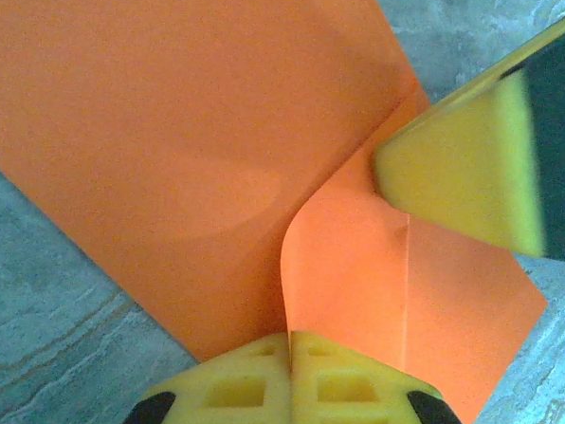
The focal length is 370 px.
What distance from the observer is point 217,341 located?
86mm

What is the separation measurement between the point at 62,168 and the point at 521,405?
17.8 cm

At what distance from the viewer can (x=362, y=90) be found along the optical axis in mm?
104

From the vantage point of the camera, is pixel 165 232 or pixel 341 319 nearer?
pixel 165 232

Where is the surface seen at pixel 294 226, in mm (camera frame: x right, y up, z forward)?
(3, -4, 94)

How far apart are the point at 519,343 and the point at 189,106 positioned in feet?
0.48

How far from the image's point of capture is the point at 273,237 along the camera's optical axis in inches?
3.64

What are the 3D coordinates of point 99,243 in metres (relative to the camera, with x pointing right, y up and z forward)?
(-0.037, -0.006, 0.075)

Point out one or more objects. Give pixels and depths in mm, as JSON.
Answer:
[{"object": "paper", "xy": [184, 128], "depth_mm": 82}]

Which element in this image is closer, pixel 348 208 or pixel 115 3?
pixel 115 3

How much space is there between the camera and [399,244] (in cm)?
10.9

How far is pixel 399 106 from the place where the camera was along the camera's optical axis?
0.11 m

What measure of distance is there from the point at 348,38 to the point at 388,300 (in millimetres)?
75

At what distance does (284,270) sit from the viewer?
0.303ft

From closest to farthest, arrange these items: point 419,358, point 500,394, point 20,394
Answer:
point 20,394
point 419,358
point 500,394

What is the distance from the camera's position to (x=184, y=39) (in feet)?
0.27

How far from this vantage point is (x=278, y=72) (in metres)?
0.09

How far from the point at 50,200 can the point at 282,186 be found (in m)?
0.05
